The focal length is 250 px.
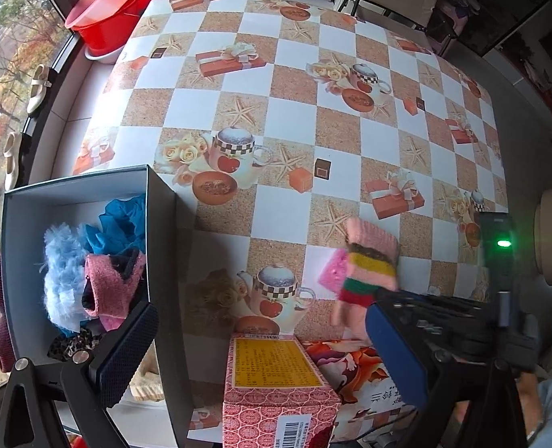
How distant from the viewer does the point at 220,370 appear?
0.25 metres

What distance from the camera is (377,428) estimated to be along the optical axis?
0.852 ft

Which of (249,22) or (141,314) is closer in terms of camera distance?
(141,314)

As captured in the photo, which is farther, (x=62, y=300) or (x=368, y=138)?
(x=368, y=138)

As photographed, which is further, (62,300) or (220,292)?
(220,292)

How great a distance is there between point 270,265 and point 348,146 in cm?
18.2

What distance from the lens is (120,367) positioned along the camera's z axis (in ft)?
0.21

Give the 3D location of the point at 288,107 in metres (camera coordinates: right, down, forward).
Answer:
(0.018, -0.153, 0.299)

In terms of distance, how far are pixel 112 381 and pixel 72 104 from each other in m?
1.29

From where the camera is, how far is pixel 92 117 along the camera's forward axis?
25.9 cm

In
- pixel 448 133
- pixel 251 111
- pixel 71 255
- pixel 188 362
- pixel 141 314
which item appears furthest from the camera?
pixel 448 133

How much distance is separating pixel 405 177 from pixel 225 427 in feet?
1.15

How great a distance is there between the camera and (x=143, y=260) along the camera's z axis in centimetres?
18.7

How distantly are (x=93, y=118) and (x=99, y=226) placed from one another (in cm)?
16.3

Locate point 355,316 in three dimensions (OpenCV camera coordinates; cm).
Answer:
(9.2, 10.5, 25.8)

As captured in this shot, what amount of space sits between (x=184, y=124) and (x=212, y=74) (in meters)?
0.09

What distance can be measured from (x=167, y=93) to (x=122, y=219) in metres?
0.18

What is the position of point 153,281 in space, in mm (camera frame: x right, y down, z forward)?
(-96, 45, 173)

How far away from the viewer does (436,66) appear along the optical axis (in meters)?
0.35

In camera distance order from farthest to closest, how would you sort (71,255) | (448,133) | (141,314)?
(448,133) > (71,255) > (141,314)

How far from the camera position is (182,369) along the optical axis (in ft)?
0.74

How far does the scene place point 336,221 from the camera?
29.2cm

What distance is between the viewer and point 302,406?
12.1 cm
